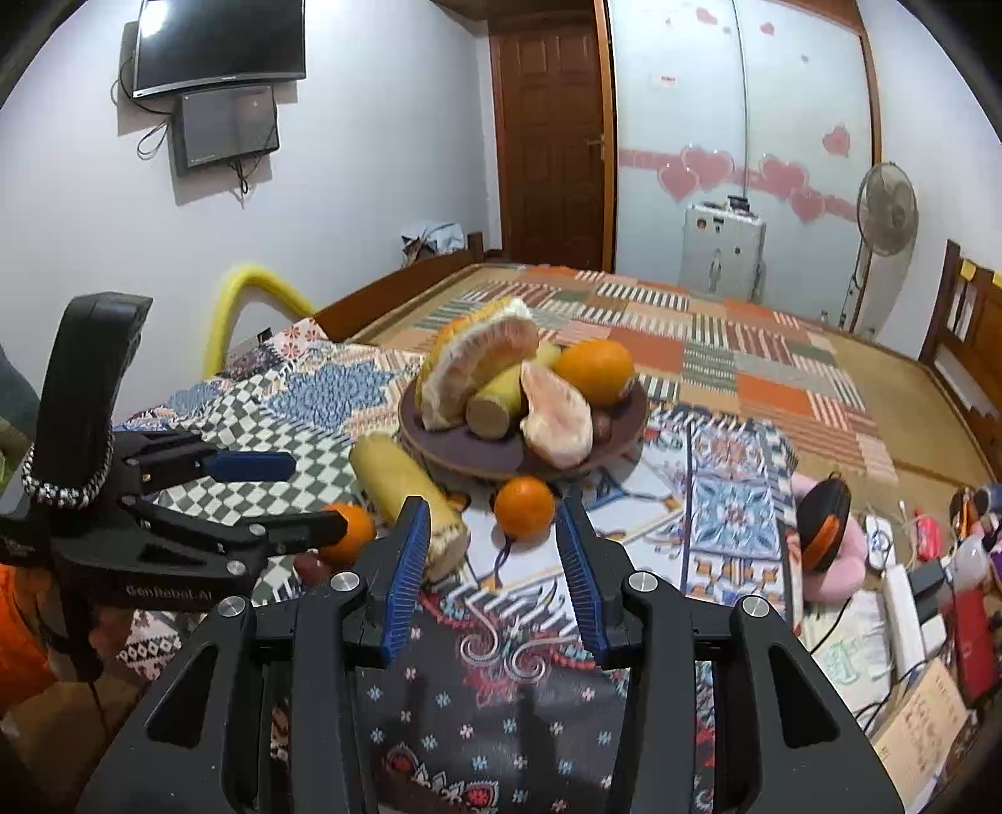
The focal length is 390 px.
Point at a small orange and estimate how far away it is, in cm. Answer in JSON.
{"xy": [523, 504], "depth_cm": 20.4}
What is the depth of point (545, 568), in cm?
20.0
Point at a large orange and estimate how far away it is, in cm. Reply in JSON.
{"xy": [600, 369], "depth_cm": 27.6}
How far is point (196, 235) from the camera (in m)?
0.905
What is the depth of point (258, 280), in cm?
116.8
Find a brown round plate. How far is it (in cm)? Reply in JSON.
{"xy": [457, 450], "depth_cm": 26.8}
